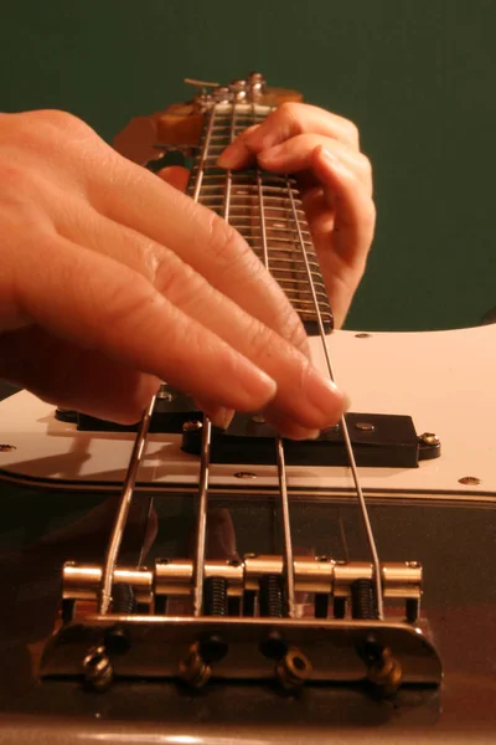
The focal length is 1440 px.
Q1. The guitar bridge: how long (millimetres)? Number only.
A1. 70

Q2. Okay, and how long is the black pickup (millimetres)? Number only.
A2. 111

Q3. Depth-wise, which is further back, the guitar bridge or the black pickup?
A3. black pickup

